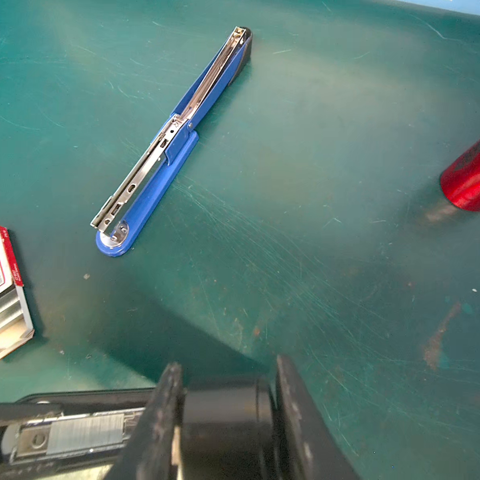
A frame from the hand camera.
If the gripper slid straight sideways into the blue stapler at (167, 145), which side of the blue stapler at (167, 145), as the camera sees it, would not take the hit, left or right? -> Left.
Measured horizontally, which side edge of the photo is a shorter distance from the blue stapler at (167, 145): right or left? -> Left.
